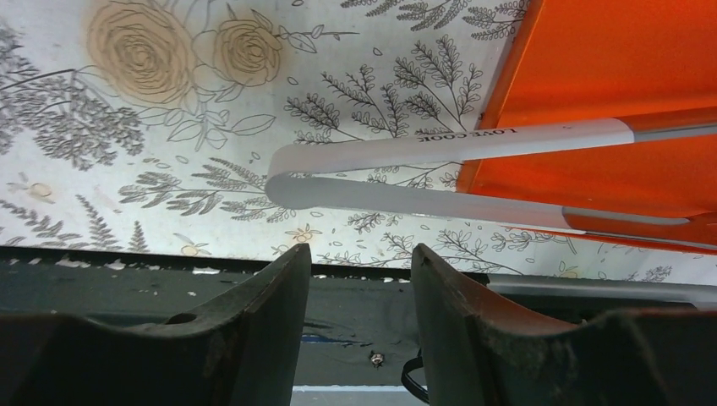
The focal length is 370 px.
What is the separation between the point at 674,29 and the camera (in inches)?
6.02

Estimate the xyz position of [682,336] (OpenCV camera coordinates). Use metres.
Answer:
(0.029, 0.011, 0.032)

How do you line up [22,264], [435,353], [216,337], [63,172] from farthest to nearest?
[22,264]
[63,172]
[435,353]
[216,337]

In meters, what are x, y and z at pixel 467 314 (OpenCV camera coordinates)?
(0.022, 0.023, 0.078)

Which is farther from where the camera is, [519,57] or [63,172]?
[63,172]

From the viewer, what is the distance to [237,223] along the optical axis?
19.6 cm

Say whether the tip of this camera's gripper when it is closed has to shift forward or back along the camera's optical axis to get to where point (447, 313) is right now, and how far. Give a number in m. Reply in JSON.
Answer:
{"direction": "back", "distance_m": 0.062}

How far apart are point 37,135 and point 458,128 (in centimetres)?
19.0

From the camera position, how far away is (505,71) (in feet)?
0.515

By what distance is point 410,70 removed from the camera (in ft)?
0.514

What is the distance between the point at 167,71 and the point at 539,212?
0.608 feet

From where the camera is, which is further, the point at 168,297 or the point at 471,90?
the point at 168,297

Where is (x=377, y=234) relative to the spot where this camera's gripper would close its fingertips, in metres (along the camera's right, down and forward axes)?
(0.010, -0.003, 0.058)

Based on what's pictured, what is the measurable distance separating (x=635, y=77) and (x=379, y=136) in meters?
0.119

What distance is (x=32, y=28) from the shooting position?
5.39 inches

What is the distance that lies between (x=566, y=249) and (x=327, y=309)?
0.155m

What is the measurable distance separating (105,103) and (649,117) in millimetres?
240

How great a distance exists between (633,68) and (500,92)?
6.2 centimetres

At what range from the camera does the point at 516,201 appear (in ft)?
0.612

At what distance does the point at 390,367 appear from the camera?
27.6 centimetres

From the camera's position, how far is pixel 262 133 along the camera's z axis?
0.168 meters

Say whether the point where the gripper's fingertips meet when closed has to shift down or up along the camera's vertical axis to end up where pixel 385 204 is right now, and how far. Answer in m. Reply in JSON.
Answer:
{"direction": "up", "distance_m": 0.020}

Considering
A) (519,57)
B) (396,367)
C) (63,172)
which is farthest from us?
(396,367)

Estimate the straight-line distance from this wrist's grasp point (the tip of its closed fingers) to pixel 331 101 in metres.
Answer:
0.067

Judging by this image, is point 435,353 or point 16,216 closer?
point 435,353

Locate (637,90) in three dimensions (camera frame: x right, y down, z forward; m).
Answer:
(0.127, -0.054, 0.167)

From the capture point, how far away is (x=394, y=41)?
0.489ft
